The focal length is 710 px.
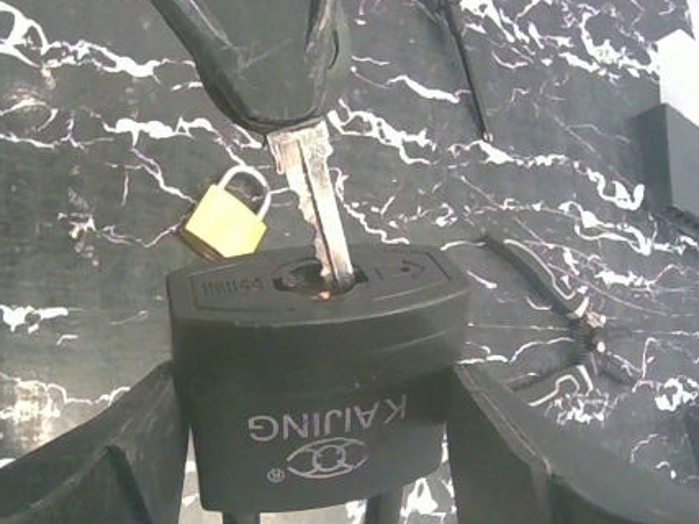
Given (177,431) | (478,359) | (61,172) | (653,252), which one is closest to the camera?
(177,431)

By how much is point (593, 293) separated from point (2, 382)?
0.42 m

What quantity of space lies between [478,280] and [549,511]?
39.8cm

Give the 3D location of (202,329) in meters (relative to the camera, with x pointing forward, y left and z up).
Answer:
(0.120, 0.025, -0.012)

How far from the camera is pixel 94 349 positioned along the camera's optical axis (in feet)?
1.02

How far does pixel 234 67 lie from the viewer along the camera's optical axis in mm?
110

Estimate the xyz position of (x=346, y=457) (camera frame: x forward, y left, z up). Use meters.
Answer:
(0.135, 0.001, -0.037)

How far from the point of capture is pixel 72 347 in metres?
0.31

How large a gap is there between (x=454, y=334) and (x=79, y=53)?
0.28 meters

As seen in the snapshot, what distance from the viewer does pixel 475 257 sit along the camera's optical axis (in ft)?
1.56

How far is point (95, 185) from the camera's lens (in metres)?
0.33

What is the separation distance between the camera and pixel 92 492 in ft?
0.27

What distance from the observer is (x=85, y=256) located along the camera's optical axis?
0.32 m

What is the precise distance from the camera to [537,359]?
0.49 m

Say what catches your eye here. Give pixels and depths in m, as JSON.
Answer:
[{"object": "black padlock", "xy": [318, 367], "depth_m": 0.124}, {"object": "silver key", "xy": [318, 203], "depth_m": 0.126}, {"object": "small brass padlock", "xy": [229, 216], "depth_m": 0.356}]

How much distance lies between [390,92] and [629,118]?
11.31 inches

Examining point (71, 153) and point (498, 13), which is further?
point (498, 13)

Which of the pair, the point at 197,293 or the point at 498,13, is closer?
the point at 197,293
